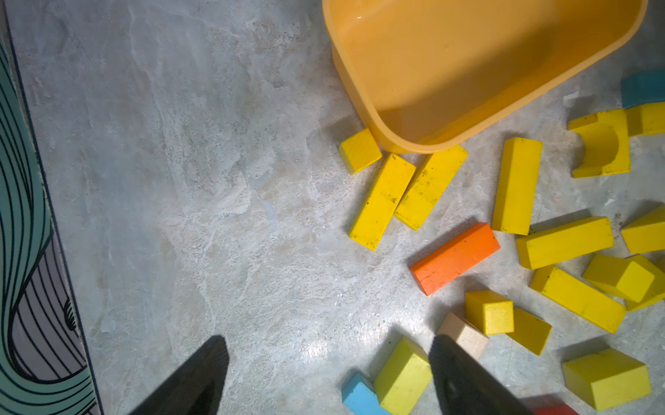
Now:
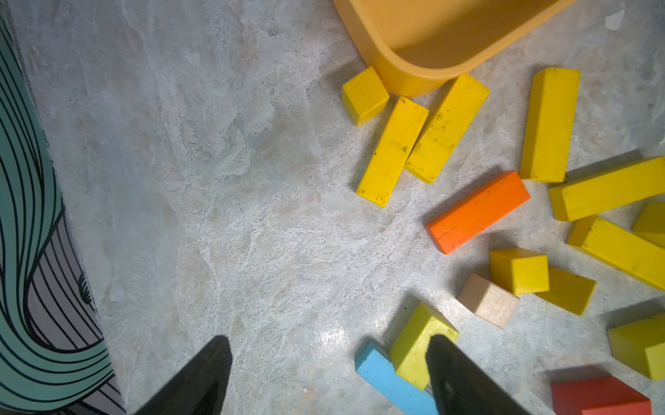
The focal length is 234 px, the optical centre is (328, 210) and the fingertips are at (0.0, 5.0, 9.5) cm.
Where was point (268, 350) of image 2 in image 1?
[260, 382]
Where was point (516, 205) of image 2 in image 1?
[488, 254]
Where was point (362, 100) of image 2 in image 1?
[358, 156]
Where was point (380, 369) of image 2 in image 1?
[365, 401]
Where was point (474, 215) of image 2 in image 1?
[452, 261]
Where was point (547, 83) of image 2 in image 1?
[515, 151]
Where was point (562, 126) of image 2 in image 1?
[527, 187]
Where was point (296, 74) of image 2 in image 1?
[298, 124]
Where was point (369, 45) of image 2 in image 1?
[363, 110]
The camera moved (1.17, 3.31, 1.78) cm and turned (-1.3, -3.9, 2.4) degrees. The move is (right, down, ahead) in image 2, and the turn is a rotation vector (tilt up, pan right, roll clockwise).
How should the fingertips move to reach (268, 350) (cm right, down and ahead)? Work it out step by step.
Match in image 1: (260, 382)
Lens distortion: small, but non-square pixels can throw off triangulation
Estimated depth ~ 23.2 cm
Right of the camera ~ -5.9 cm
Down from the camera ~ 13.1 cm
Offset = (right, down, depth) - fingertips = (-5.9, 13.1, 23.2) - (0.0, 5.0, 9.5) = (-5.9, 8.1, 13.7) cm
Between the fingers? no
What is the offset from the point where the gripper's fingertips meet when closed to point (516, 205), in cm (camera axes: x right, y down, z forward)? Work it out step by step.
Match in image 1: (488, 254)
Lens distortion: small, but non-square pixels can throw off triangulation
Estimated depth ~ 20.7 cm
Right of the camera ~ 16.8 cm
Down from the camera ~ -0.4 cm
Offset = (right, down, depth) - fingertips = (16.8, -0.4, 20.7) - (0.0, 5.0, 9.5) = (16.8, -5.4, 11.2) cm
Between the fingers? no
